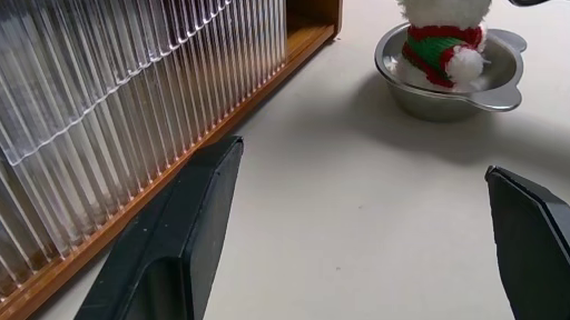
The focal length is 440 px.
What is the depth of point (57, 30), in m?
0.17
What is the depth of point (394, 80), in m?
0.32
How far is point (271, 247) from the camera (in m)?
0.24
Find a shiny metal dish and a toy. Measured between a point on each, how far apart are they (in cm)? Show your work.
Shiny metal dish: pixel (438, 106), depth ≈ 32.5 cm
Toy: pixel (445, 2), depth ≈ 31.5 cm
Offset in the image plane ≈ 7.4 cm
Depth offset = 32.5 - 31.5 = 1.0 cm
Total distance = √(offset in the image plane² + depth offset²) = √(7.4² + 1.0²) = 7.5 cm
